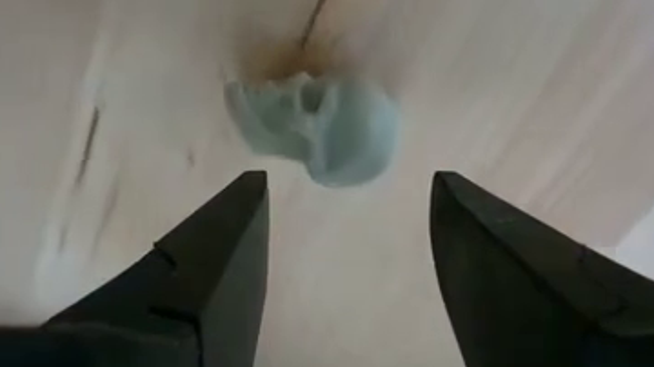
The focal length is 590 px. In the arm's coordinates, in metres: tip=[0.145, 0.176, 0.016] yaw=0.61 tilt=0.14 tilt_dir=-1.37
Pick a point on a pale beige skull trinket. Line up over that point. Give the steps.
Pale beige skull trinket: at (315, 128)
Going straight down, the gripper lands at: (359, 176)
Error right in the image: about -0.009 m
Error up in the image: about 0.011 m
Image right, in the arm's axes = (cos(yaw), sin(yaw)) = (cos(0.61), sin(0.61)) = (0.820, 0.573)
Image up, in the arm's axes = (-sin(yaw), cos(yaw)) = (-0.573, 0.820)
Move = error right * image right + error up * image up = -0.009 * (0.820, 0.573) + 0.011 * (-0.573, 0.820) = (-0.014, 0.004) m
New position = tip + move = (0.145, 0.176) + (-0.014, 0.004) = (0.131, 0.180) m
Length of the move = sqrt((-0.014)^2 + 0.004^2) = 0.015 m
Lined up before moving (within 0.02 m)? 0.015 < 0.02, so yes
